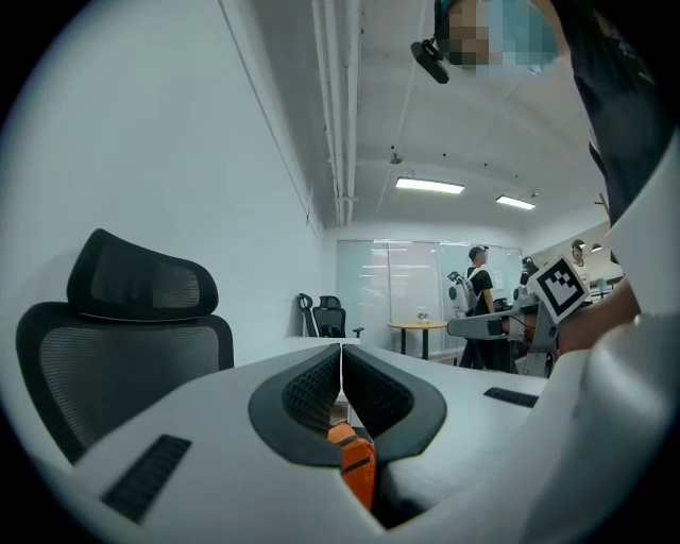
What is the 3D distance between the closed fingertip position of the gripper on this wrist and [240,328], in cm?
80.8

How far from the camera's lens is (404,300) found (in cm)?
315.4

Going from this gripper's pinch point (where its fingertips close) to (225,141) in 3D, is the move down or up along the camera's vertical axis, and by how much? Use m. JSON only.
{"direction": "up", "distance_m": 0.610}

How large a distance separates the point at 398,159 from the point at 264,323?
2384 millimetres

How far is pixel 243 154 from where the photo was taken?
64.2 centimetres

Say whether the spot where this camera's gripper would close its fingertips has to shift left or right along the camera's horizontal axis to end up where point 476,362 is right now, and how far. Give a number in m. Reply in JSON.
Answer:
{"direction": "right", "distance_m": 1.630}

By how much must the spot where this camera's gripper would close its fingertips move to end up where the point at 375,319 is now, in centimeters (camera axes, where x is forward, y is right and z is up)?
(296.5, 66.0, -93.9)

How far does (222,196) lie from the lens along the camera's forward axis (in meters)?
0.554

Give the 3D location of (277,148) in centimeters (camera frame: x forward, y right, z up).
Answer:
(100.0, -48.7, 92.3)

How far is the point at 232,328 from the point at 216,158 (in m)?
0.737

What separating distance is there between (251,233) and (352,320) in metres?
2.662

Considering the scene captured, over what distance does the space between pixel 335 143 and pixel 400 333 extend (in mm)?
3309

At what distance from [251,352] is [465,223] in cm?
495.5

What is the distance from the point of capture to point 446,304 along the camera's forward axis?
3.110 metres

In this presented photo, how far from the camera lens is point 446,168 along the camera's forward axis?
8.369 feet

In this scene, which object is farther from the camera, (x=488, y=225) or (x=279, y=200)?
(x=488, y=225)

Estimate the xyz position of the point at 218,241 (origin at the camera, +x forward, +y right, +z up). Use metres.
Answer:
(0.557, -0.505, 0.114)

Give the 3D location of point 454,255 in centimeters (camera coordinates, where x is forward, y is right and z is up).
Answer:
(336.0, 266.7, 33.3)

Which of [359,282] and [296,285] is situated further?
[359,282]

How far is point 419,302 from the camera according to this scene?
3.139m

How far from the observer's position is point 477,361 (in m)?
1.431

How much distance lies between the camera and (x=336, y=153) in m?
1.665

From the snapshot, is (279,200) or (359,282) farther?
(359,282)

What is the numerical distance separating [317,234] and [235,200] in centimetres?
205.8

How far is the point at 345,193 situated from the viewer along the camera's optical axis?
99.23 inches

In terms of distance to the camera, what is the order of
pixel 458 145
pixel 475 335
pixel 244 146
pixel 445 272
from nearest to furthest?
pixel 475 335
pixel 244 146
pixel 458 145
pixel 445 272

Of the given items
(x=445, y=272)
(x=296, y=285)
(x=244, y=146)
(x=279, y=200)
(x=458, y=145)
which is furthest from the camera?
(x=445, y=272)
